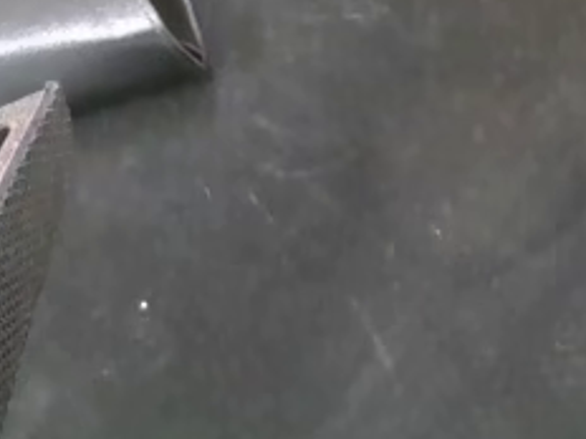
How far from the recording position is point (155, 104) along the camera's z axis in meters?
0.306

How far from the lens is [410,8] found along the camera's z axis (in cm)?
28.9

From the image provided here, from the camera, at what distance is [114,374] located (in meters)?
0.296

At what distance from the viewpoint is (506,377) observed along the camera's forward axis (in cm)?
26.8

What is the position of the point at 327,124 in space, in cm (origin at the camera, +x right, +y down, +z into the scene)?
(1.2, -3.4, 29.0)

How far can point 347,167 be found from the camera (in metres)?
0.287

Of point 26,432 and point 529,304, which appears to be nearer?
point 529,304

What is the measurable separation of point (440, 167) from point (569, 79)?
53 mm

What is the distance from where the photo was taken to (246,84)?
299mm

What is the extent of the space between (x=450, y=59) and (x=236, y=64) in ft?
0.256

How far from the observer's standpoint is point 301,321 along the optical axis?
0.932 feet

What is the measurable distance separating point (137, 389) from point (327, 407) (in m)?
0.068

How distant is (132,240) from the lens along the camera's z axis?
0.301m

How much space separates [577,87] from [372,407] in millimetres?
128

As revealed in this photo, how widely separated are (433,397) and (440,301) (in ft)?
0.102

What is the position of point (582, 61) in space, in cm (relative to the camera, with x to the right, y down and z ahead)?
(9.9, -5.4, 27.4)

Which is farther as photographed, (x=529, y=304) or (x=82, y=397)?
(x=82, y=397)

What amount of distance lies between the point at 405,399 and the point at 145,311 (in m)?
0.096

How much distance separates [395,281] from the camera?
0.916ft

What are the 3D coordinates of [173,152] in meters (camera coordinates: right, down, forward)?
(-0.044, -0.025, 0.302)
